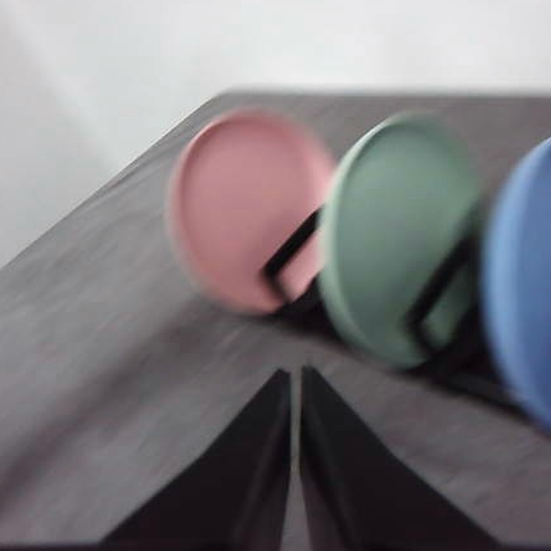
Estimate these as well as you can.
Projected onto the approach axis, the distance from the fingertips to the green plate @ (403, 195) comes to 0.349 m.
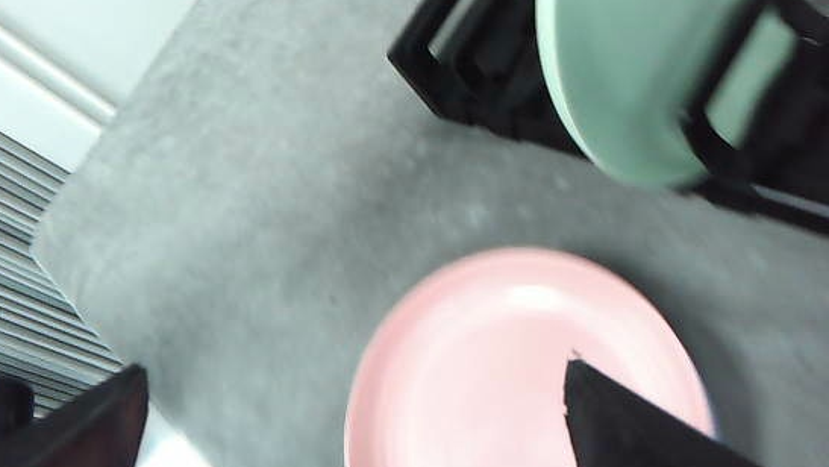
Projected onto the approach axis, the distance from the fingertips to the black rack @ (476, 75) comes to 0.378 m.
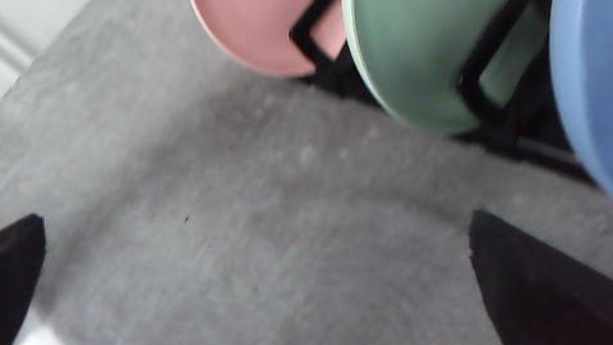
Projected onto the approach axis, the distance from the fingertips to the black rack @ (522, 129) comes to 0.253 m.
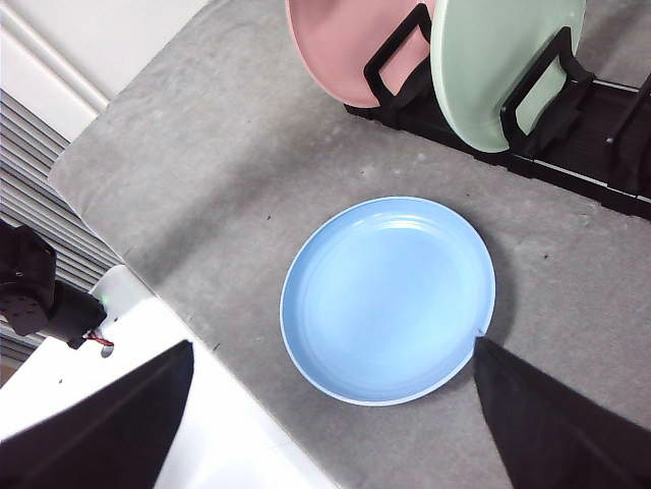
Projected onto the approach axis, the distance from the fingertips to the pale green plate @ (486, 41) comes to 0.316 m.
